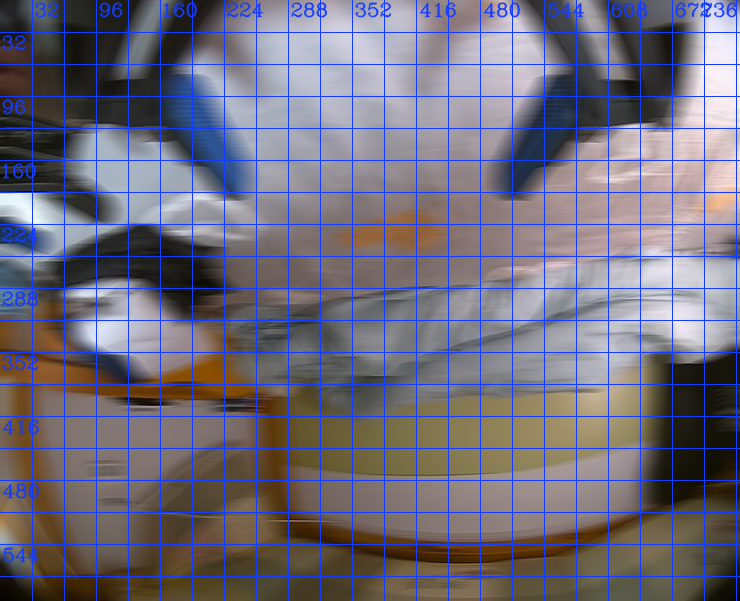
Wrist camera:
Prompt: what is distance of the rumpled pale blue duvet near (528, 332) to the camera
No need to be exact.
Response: About 547 millimetres

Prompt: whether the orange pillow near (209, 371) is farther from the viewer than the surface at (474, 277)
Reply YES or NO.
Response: YES

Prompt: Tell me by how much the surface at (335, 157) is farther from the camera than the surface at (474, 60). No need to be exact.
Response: About 99 millimetres

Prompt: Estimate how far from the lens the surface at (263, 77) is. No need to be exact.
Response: About 137 millimetres

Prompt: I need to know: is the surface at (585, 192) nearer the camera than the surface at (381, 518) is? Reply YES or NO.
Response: YES

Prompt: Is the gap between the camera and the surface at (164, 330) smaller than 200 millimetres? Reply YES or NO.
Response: NO

